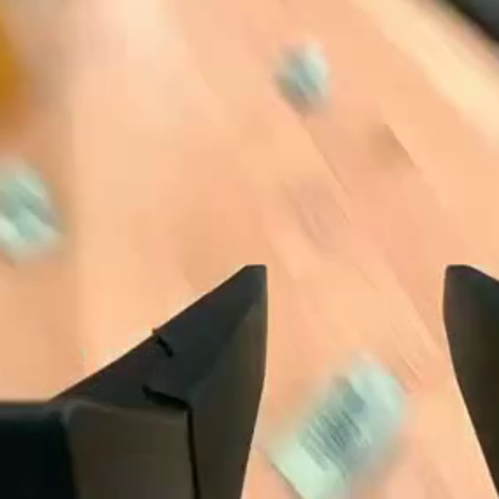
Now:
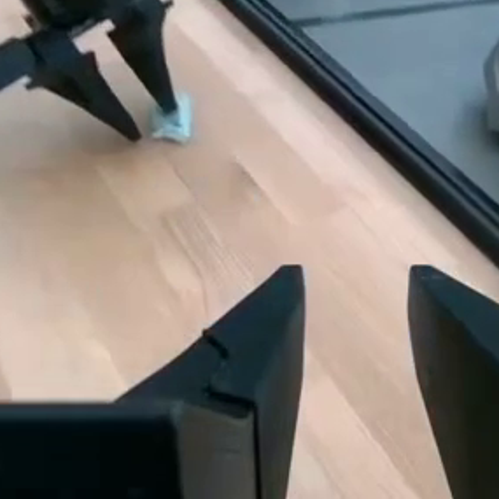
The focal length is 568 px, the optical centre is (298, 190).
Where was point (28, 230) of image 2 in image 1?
[147, 195]
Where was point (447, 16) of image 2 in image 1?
out of view
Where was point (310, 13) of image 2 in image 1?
out of view
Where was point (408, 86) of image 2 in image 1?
out of view
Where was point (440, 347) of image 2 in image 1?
on the gripper
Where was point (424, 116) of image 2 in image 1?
out of view
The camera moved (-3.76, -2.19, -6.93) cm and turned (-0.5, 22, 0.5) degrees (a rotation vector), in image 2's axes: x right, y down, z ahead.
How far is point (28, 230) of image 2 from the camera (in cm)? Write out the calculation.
Match in image 1: (147, 195)
Lens distortion: small
Without the rotation = (147, 195) rotated by (0.5, -22, -0.5) degrees = (-128, 193)
Shift in x = -128 - 28 = -156 px
Pixels from centre = -128 - 298 = -426 px
Depth = (focal length * move right - pixels from centre * move ahead) / shift = (568 * (-3.76) - (-426) * (-6.93)) / (-156) = (-2135.68 - 2952.18) / (-156) = -5087.86 / (-156) = 32.6 cm
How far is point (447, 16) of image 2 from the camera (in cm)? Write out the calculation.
Match in image 1: out of view, so can't triangulate
Depth ~ 277.6 cm
